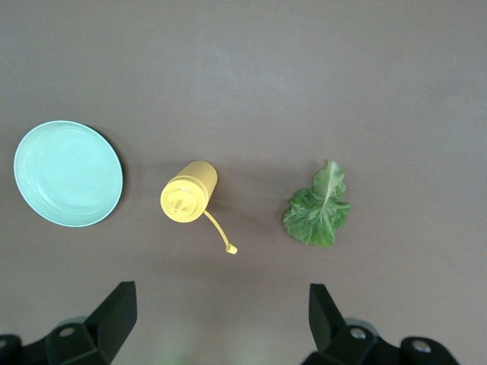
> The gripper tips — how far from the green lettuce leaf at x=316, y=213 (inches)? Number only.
16.4
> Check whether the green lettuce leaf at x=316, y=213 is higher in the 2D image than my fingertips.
yes
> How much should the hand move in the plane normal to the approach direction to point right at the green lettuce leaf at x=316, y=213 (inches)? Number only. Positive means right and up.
(5.9, -1.6)
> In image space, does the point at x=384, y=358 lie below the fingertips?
yes
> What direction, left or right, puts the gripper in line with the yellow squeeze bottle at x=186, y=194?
left
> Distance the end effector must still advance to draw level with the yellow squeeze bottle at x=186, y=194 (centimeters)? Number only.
23.0
